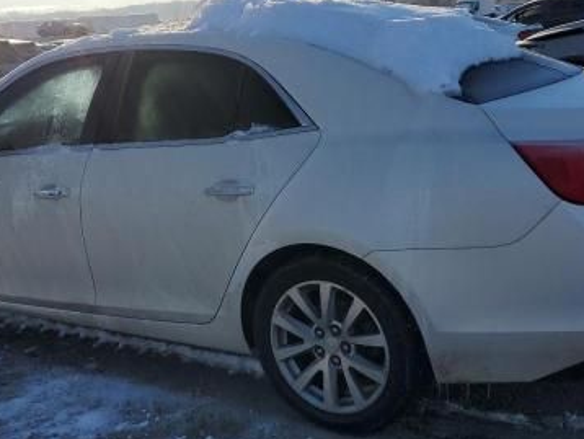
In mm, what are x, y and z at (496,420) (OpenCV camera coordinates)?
(853, 837, 3691)

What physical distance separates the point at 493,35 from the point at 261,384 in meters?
1.94

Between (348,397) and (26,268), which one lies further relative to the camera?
(26,268)

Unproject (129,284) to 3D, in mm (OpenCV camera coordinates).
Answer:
(-755, 303, 4098)

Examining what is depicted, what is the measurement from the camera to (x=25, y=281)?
456cm

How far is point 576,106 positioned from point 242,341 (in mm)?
1678

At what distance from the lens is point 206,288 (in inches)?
151

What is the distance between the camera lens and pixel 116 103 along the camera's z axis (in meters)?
4.14

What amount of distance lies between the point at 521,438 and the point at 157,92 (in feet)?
7.08

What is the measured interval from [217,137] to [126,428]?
1.33 m

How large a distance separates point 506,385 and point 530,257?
1.09 meters

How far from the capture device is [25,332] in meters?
5.19

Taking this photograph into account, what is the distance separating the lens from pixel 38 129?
4.46 m

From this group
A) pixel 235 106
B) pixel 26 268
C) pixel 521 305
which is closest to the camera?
pixel 521 305

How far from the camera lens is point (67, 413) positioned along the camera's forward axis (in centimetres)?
405

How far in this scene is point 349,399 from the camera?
3.62m

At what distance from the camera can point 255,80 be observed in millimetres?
3709

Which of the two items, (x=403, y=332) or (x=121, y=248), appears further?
(x=121, y=248)

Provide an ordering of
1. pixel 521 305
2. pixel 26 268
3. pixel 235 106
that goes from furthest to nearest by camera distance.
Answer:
pixel 26 268 > pixel 235 106 > pixel 521 305

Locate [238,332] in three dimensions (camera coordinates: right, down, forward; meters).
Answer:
(-0.23, 0.49, 3.82)

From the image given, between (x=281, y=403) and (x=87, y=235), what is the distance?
120 centimetres

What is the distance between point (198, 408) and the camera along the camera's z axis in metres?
3.99
